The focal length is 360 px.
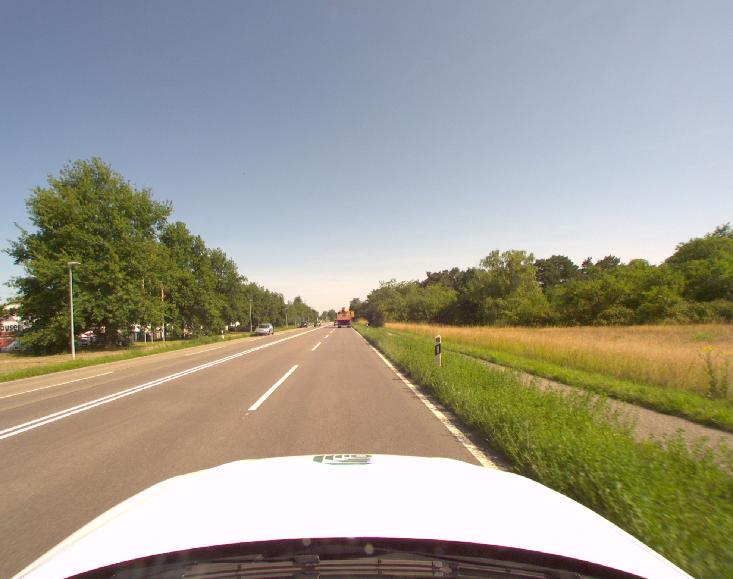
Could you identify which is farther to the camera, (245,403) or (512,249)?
(512,249)

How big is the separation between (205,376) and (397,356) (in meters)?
6.30

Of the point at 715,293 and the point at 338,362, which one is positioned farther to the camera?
the point at 715,293

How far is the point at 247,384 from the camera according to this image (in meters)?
8.37

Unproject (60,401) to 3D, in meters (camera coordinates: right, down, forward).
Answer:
(-6.27, 2.26, 6.78)

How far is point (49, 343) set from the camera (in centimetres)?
2535

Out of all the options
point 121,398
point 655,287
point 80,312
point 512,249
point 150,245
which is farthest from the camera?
point 512,249

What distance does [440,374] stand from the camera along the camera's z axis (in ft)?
24.4

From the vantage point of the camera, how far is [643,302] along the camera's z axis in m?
38.2

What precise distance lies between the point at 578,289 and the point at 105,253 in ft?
155

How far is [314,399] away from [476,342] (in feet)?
42.5

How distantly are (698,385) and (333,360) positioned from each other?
951 centimetres

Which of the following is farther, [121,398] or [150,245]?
[150,245]

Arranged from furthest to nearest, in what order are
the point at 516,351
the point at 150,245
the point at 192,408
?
the point at 150,245, the point at 516,351, the point at 192,408

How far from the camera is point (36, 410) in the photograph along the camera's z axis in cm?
596

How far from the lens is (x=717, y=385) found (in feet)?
21.4

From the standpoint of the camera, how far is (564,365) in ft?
33.7

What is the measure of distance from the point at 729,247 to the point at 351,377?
5025 centimetres

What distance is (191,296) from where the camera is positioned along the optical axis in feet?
134

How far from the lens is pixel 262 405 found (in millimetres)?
6270

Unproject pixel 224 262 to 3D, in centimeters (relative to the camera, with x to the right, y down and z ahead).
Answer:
(-2300, -418, 5678)

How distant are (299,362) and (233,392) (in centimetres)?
547

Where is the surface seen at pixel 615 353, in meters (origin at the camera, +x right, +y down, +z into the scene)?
(5.87, 1.53, 9.04)
